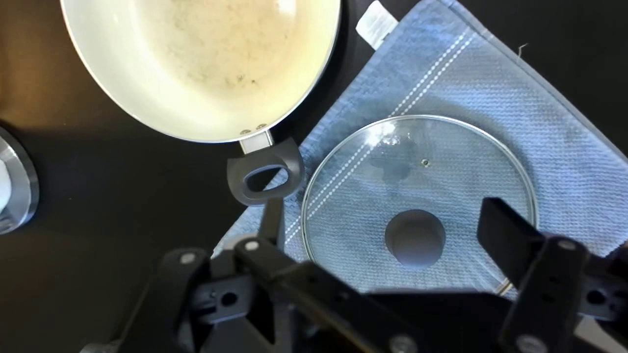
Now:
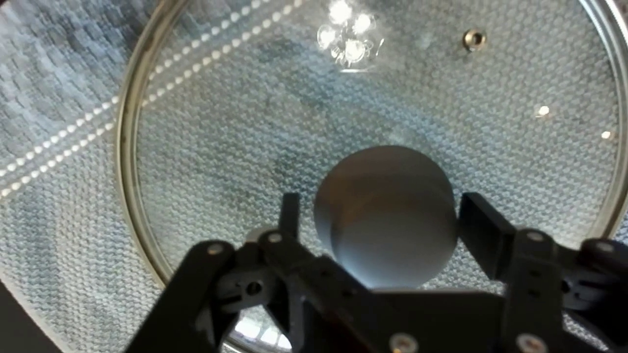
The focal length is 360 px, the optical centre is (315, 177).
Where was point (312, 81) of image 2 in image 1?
[370, 191]
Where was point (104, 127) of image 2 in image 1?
[298, 228]
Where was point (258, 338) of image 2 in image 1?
hidden
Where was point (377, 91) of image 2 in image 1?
[397, 188]
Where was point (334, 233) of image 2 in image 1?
[393, 250]
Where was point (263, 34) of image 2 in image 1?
[346, 181]
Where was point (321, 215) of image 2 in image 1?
[388, 245]
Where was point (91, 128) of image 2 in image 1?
[291, 233]
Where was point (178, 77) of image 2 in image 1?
[318, 205]
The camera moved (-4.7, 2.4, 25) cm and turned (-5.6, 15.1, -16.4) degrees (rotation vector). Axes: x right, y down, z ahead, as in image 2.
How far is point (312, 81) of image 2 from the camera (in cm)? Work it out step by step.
In image 1: (370, 191)
Lens distortion: small
Corrected for the turn = (370, 191) rotated by (5.6, -15.1, 16.4) degrees = (275, 157)
Disparity in y = 157 - 81 = 76 px
Pixels from centre = 157 - 177 = -20 px
Depth = (focal length × move down - pixels from centre × move ahead) / disparity = (360 × 2.4 - (-20) × 25) / 76 = (864 - (-500)) / 76 = 1364 / 76 = 17.9 cm
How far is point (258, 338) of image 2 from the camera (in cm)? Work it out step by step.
In image 1: hidden, so can't triangulate
Depth ≈ 22.8 cm
